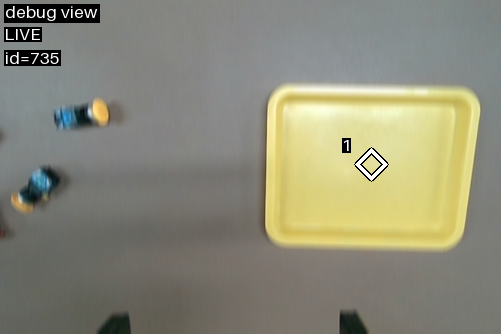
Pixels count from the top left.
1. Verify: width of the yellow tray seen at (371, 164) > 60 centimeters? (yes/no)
no
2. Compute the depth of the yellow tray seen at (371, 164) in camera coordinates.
I'd estimate 60.0 centimeters.
